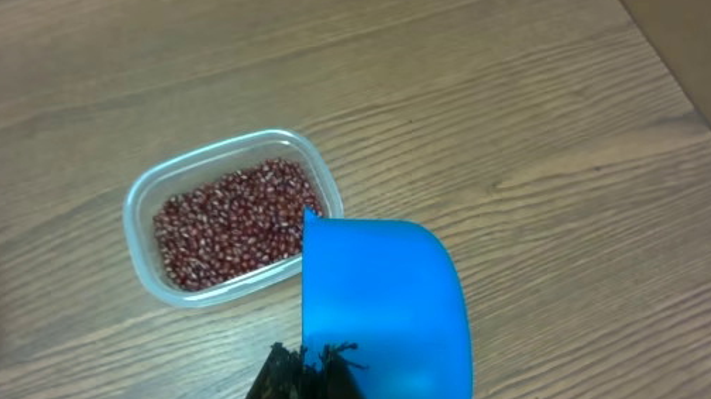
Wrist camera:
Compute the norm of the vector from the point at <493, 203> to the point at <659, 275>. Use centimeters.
16.9

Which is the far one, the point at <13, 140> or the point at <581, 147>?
point at <581, 147>

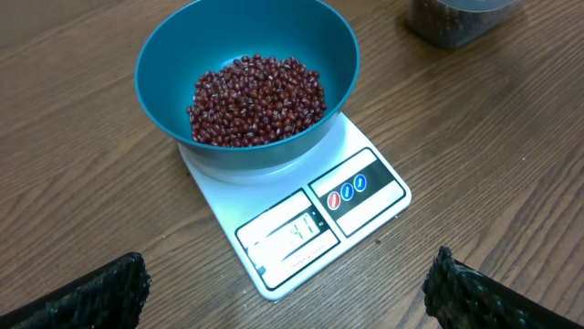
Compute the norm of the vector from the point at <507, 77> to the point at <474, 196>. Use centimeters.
16.6

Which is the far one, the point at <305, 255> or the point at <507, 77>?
point at <507, 77>

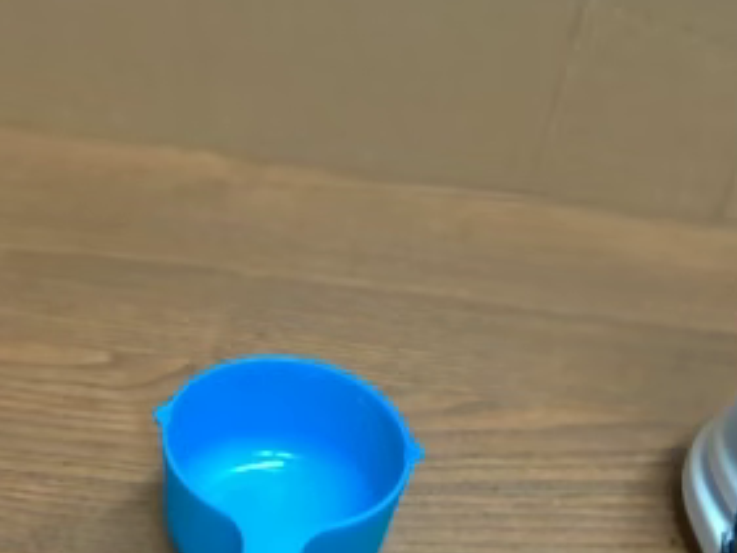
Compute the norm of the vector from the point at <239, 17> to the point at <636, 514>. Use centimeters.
39.8

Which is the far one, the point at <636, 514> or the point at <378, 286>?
point at <378, 286>

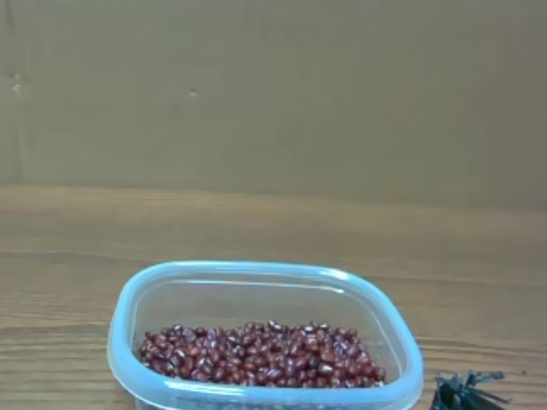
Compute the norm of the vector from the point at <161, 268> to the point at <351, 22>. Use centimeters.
36.6

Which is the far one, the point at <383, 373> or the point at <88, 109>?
point at <88, 109>

